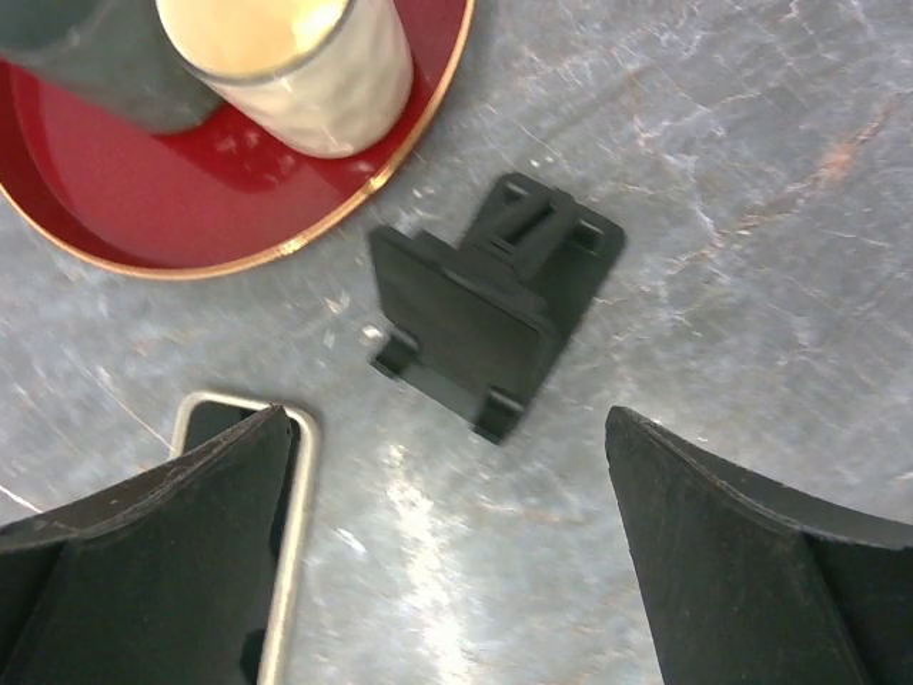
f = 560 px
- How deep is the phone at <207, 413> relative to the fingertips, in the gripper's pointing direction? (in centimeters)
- 7.9 centimeters
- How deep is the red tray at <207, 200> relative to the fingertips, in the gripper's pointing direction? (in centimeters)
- 17.7 centimeters
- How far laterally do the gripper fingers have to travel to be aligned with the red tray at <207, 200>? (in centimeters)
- left by 13.2 centimeters
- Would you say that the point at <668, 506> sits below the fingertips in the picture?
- yes
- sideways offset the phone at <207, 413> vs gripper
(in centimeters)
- left by 12.5 centimeters
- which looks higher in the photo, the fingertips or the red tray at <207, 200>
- the red tray at <207, 200>
